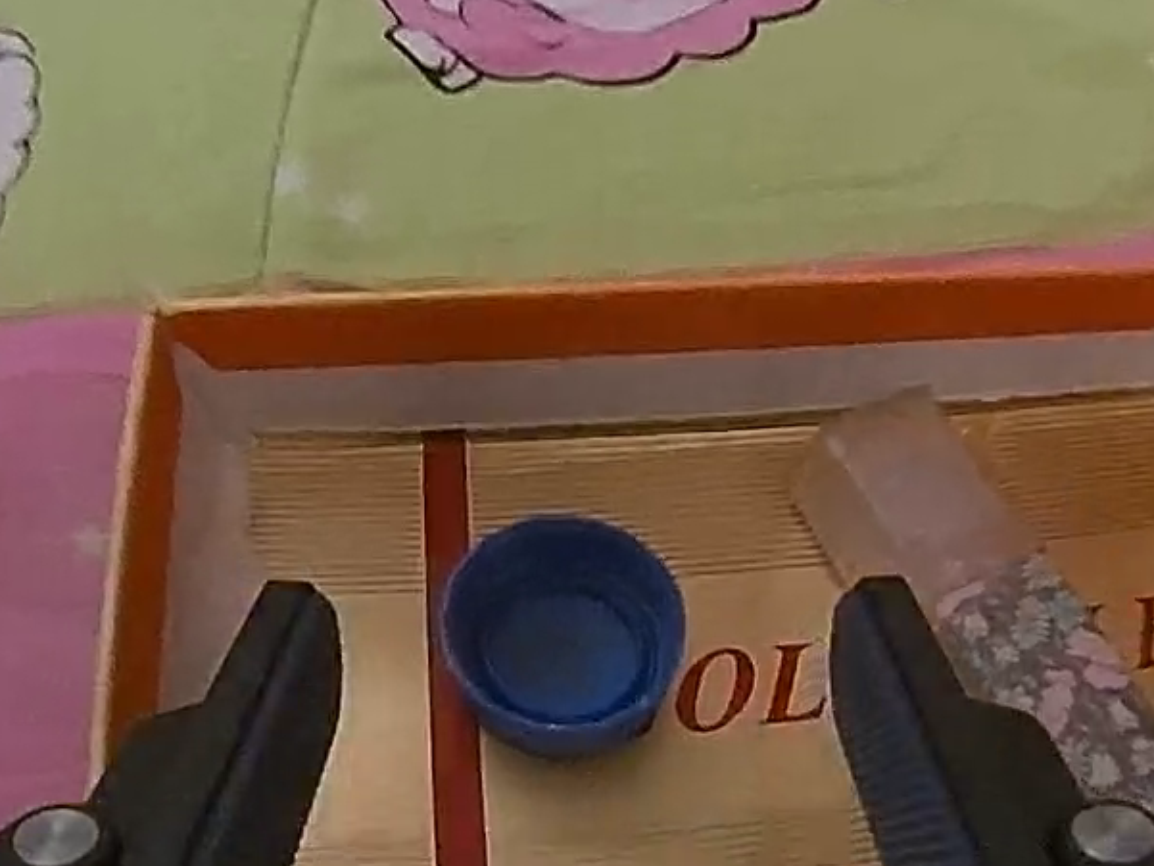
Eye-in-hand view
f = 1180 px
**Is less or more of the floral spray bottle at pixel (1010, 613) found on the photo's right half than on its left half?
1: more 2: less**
1

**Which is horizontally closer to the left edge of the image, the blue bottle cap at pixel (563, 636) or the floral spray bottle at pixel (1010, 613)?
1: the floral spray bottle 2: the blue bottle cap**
2

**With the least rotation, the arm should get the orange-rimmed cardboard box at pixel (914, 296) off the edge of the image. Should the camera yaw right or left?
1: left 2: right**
1

